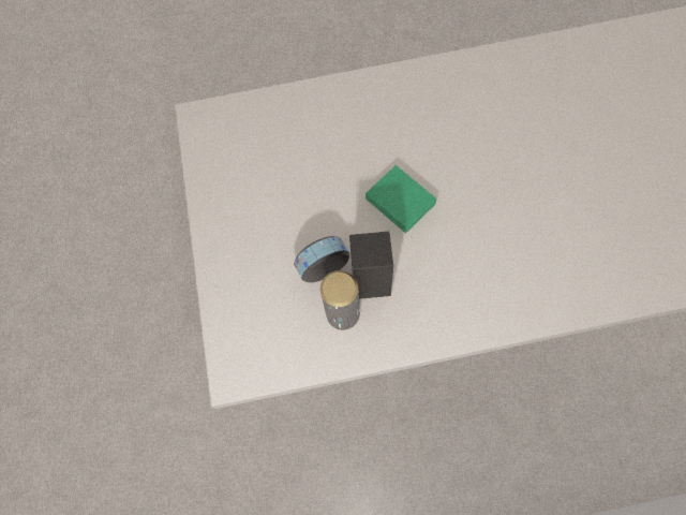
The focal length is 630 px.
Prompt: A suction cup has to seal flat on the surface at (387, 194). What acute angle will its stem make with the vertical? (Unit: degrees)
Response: 0

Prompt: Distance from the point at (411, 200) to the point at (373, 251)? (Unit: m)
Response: 0.190

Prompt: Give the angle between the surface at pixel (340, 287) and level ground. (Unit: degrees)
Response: 0

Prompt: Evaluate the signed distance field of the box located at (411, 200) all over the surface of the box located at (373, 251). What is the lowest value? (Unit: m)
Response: 0.063

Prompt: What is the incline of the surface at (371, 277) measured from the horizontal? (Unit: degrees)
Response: 90

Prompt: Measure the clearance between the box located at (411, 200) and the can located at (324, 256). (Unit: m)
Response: 0.094

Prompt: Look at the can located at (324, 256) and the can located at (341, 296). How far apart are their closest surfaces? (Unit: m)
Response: 0.039

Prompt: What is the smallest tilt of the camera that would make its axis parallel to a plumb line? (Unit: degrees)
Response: 21

